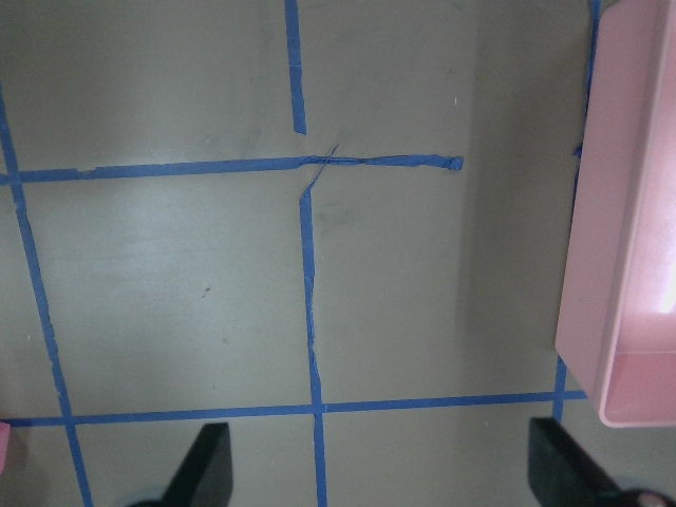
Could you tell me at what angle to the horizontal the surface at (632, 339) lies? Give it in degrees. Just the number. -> 0
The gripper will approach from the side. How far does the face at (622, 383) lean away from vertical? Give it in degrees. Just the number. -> 2
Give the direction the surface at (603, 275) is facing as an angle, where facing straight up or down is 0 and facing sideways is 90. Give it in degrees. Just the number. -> 85
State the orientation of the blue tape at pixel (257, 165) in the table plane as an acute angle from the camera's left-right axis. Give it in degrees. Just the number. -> 2
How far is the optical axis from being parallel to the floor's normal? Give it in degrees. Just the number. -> 16
